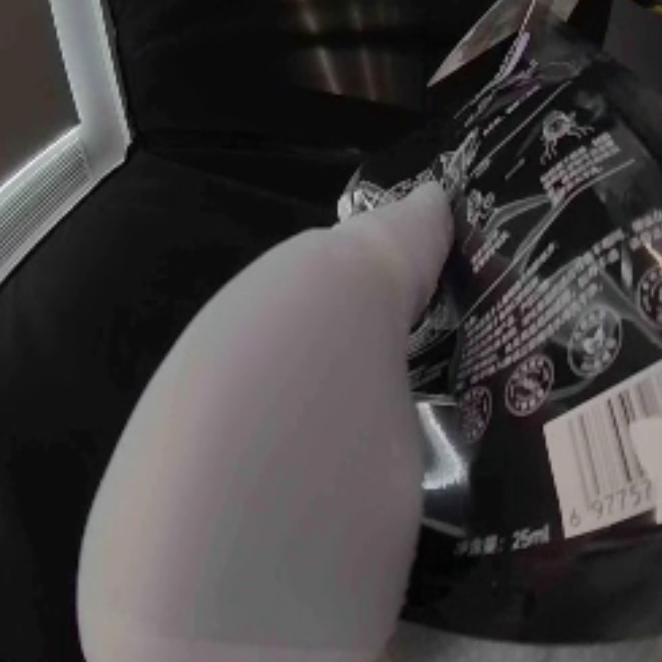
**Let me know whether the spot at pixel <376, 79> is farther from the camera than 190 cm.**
No

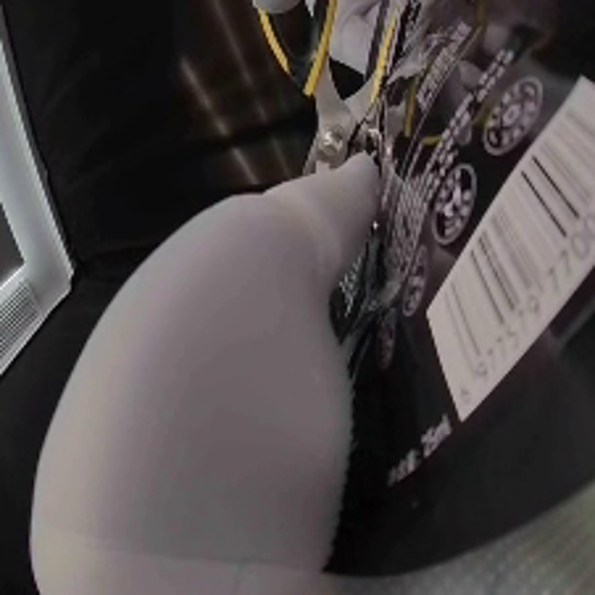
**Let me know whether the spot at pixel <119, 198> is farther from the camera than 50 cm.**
Yes

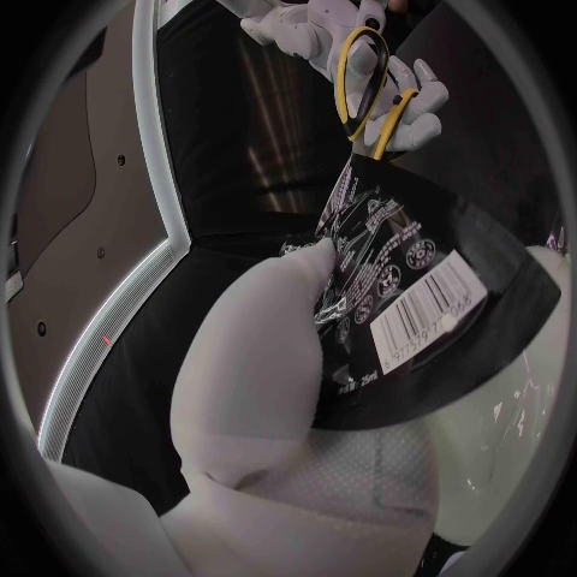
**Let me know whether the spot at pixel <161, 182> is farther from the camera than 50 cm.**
Yes

